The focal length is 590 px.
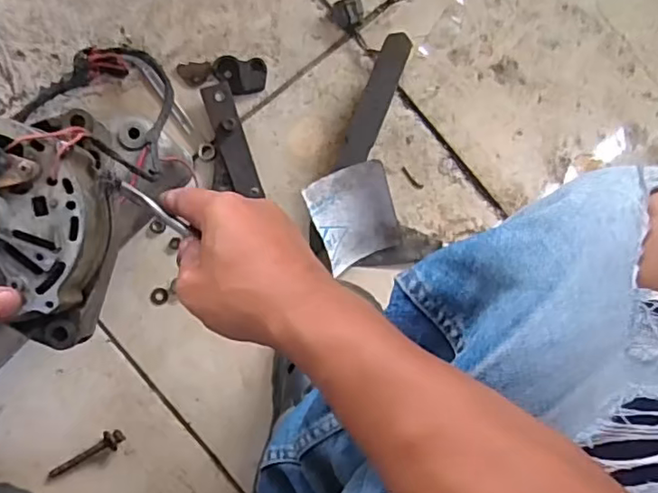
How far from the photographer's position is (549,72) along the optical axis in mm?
669

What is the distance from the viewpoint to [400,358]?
27.2 centimetres

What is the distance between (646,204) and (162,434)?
1.693 ft

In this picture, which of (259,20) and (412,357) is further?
(259,20)

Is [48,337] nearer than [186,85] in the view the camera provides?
Yes

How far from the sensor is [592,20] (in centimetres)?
67.5

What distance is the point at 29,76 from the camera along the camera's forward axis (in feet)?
2.031

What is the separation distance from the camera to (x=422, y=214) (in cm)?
65.0

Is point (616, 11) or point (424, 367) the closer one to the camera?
point (424, 367)

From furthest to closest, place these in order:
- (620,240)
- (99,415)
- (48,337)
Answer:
1. (99,415)
2. (48,337)
3. (620,240)

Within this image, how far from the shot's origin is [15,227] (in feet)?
1.254

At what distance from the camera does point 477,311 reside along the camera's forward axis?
0.321 m

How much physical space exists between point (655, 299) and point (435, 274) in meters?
0.109

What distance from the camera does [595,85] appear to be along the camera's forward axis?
0.669 m

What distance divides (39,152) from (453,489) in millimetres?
325

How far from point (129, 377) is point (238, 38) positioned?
37.8 cm

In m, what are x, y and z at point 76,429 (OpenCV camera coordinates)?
(-0.256, 0.185, 0.601)

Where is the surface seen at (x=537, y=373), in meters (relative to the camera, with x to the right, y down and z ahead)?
(0.098, 0.060, 0.280)

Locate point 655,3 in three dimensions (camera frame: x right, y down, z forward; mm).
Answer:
(374, -279, 679)

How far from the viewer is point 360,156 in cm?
60.9

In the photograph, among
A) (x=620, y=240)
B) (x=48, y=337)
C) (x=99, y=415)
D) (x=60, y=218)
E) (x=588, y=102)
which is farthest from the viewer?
(x=588, y=102)

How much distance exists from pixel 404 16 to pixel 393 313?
1.447 ft

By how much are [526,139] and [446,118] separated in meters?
0.093
